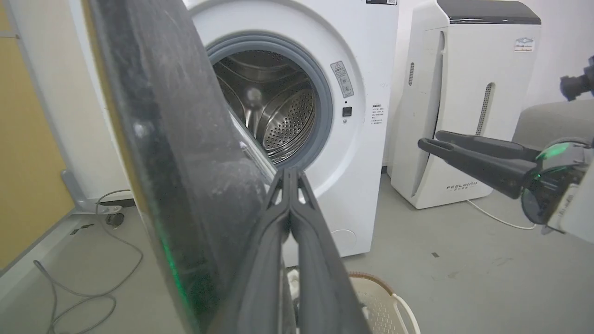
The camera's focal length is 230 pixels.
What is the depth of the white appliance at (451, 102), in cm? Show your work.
True size ≈ 41.8 cm
Opposite edges: (402, 94), (519, 114)
Size in the image = √((519 − 402)² + (114 − 94)²) = 119 px
Depth = focal length × true size ÷ size in the image = 230 × 41.8 ÷ 119 = 80.8 cm
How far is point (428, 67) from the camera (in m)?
0.737
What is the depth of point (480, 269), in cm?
65.7
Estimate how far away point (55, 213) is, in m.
0.847
